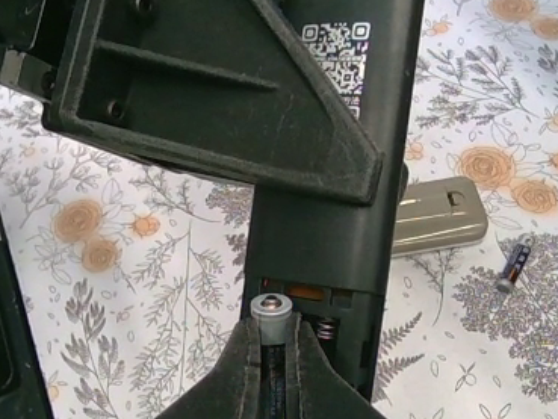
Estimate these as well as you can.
[INFO] camera range to the spot at pixel (537, 312): 355 millimeters
[INFO] camera-nearest of the spot at pixel (194, 283) and the spot at pixel (325, 365): the spot at pixel (325, 365)
[INFO] the spot at pixel (527, 339) distance from the spot at pixel (325, 365): 278 millimeters
[INFO] deeper of the spot at pixel (507, 260) and the spot at pixel (77, 91): the spot at pixel (507, 260)
